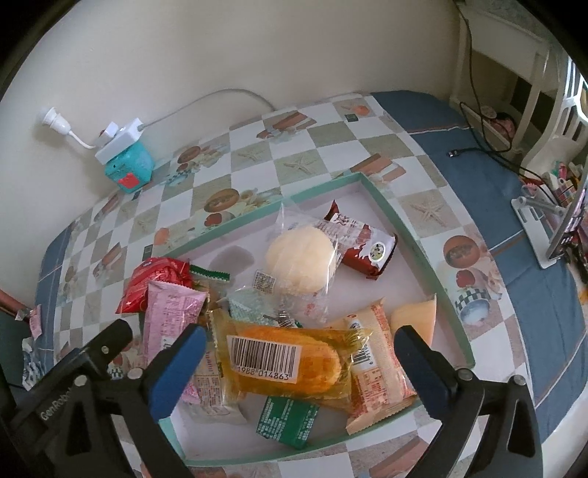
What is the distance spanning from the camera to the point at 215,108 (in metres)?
0.34

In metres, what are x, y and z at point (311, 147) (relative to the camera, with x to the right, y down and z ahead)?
(0.020, -0.166, 0.306)

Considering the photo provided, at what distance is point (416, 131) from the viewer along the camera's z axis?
0.29 meters

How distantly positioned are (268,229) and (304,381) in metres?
0.17

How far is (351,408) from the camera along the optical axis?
0.441ft

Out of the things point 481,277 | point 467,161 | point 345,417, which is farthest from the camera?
point 467,161

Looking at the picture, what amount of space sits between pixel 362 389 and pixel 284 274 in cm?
9.9

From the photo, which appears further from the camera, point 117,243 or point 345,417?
point 117,243

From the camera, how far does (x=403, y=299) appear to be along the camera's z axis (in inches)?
7.61

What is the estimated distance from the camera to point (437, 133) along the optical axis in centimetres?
28.8

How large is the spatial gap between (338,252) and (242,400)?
0.16m

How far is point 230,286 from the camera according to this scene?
229mm

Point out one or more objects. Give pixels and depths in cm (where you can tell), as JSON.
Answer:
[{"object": "beige packet", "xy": [375, 364], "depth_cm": 14.1}, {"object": "phone stand", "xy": [544, 228]}, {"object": "barcode", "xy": [290, 364], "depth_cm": 12.3}, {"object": "dark red packet", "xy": [364, 246], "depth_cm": 19.6}, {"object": "shallow green-rimmed tray", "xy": [408, 239], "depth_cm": 19.8}, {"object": "green packet", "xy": [287, 423], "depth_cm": 14.3}]

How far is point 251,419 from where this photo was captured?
168mm

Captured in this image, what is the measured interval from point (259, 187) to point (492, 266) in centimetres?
30.7

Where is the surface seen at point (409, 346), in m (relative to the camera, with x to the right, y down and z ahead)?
(0.048, 0.038, 0.085)

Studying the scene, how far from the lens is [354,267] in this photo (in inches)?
8.16

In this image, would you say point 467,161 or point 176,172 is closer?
point 467,161
